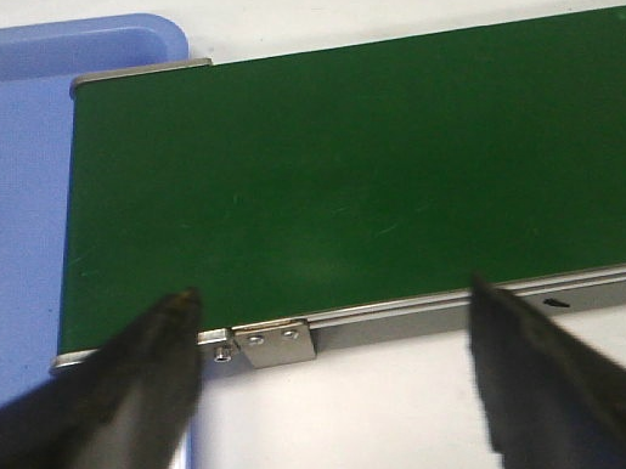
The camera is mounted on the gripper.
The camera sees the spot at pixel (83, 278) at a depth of 11 inches.
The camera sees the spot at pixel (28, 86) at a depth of 16 inches.
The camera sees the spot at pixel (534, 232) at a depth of 11 inches.
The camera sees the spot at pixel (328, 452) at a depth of 12 inches.
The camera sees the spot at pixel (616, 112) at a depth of 12 inches.
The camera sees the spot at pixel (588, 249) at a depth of 11 inches.
